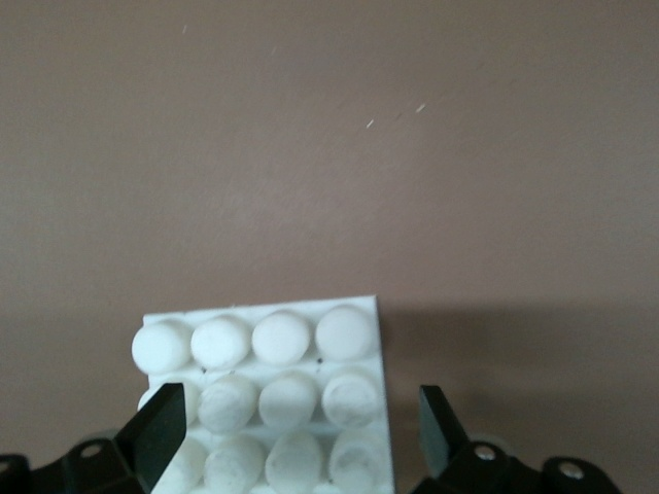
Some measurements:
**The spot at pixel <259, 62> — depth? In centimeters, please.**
In camera coordinates, the spot at pixel <259, 62> has a depth of 22.6 centimeters.

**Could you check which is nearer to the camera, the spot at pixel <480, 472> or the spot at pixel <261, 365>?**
Measured from the camera, the closer of the spot at pixel <480, 472> and the spot at pixel <261, 365> is the spot at pixel <480, 472>.

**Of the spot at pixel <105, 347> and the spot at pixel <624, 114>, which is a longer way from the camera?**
Seen from the camera, of the spot at pixel <105, 347> and the spot at pixel <624, 114> the further one is the spot at pixel <105, 347>.

